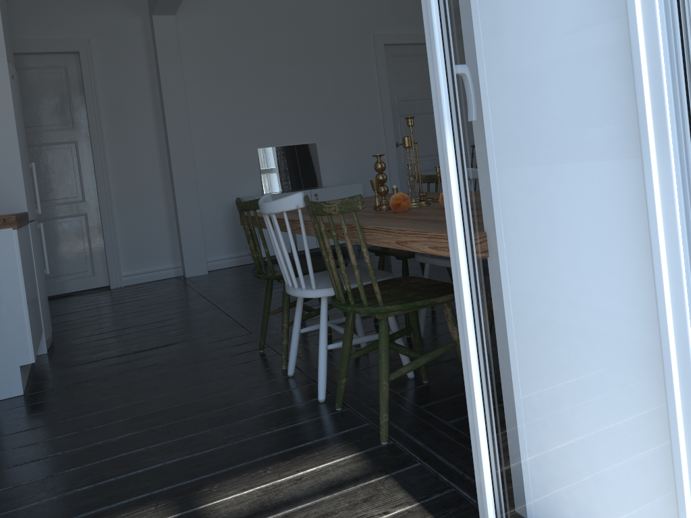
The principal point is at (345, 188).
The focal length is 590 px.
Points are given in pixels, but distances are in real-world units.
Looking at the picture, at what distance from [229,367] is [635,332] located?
564 inches

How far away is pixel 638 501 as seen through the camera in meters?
13.2

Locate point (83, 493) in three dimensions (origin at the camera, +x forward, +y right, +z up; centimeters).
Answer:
(186, -82, -96)

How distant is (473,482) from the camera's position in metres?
1.66

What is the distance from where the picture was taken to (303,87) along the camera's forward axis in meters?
6.78

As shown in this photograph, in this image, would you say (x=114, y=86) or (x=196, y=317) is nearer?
(x=196, y=317)

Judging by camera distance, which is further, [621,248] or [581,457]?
[621,248]

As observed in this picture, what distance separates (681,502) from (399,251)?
2.32 meters

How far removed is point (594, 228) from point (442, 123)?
15424mm

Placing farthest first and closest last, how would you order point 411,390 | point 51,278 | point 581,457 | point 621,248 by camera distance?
point 621,248 → point 581,457 → point 51,278 → point 411,390

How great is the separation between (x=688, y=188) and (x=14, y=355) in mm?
3049

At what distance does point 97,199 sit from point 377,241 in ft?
15.7

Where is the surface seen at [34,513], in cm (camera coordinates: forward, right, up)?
(177, -93, -97)

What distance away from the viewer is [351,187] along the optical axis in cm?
639

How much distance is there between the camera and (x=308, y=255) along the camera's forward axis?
2375 mm

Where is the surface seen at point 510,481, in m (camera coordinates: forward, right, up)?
(12.80, 3.55, -6.33)

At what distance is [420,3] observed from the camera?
24.4 feet

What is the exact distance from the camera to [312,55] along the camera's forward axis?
684 centimetres

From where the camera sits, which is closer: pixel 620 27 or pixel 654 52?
pixel 654 52

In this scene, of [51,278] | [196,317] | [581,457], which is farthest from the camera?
[581,457]

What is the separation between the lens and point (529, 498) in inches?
504

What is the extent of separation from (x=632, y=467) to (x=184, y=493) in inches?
582

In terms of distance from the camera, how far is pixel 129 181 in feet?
19.7
